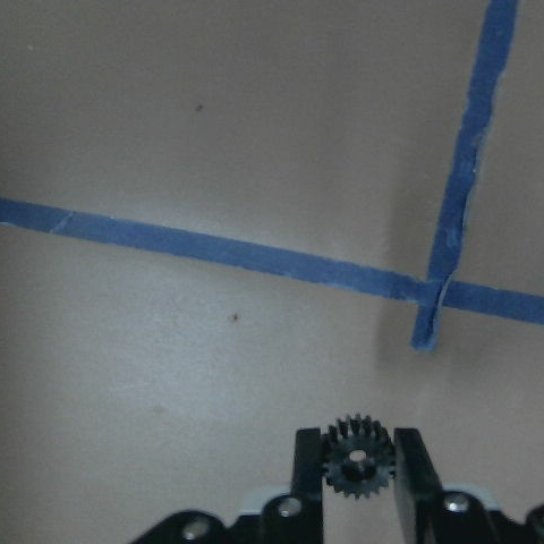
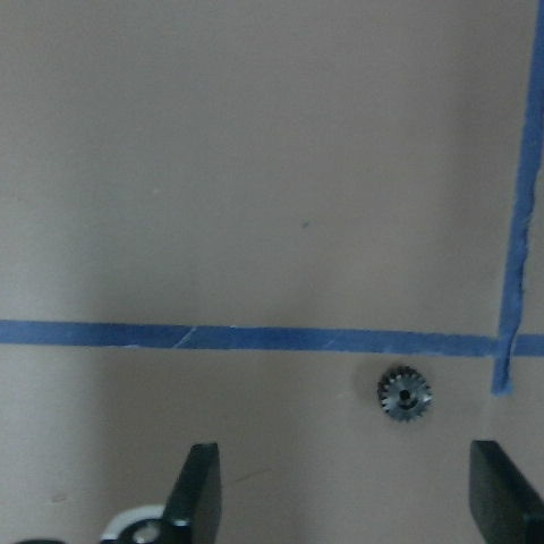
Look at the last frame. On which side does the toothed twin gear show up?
Right

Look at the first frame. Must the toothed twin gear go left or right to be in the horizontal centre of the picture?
Left

